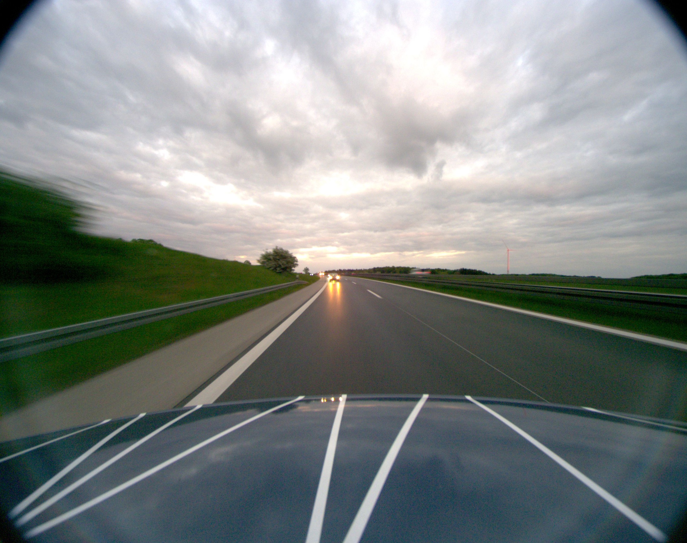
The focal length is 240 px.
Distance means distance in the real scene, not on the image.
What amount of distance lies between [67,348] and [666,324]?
12.2 meters

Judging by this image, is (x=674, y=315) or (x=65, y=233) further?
(x=65, y=233)

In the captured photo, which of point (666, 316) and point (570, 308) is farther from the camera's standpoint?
point (570, 308)

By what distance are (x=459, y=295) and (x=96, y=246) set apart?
1854 cm

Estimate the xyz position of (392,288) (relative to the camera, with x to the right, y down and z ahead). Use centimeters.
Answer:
(446, 129, 2244)

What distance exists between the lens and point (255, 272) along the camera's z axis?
91.2 ft

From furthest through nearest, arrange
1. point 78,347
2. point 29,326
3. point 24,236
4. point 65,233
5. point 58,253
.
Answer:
point 65,233, point 58,253, point 24,236, point 29,326, point 78,347

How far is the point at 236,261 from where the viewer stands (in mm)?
29079

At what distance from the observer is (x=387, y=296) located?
15.7 metres

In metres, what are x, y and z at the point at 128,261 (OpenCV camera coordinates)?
(-11.54, -0.71, 12.88)

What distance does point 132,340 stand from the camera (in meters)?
5.37

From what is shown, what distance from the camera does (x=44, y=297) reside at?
7.12 meters

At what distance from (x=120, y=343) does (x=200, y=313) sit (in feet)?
7.30

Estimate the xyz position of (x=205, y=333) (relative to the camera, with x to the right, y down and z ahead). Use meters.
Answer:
(-3.94, 1.66, 6.79)

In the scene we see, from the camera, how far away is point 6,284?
6.85 m

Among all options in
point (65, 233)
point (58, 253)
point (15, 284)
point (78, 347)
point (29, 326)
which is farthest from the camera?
point (65, 233)

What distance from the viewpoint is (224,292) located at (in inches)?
566

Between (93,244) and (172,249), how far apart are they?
8966 mm

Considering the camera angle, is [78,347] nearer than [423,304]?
Yes

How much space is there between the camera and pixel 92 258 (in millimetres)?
10826

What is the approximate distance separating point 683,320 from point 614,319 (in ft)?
5.73

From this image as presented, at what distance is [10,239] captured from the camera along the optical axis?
7.26 meters

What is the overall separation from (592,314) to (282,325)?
9.40 m
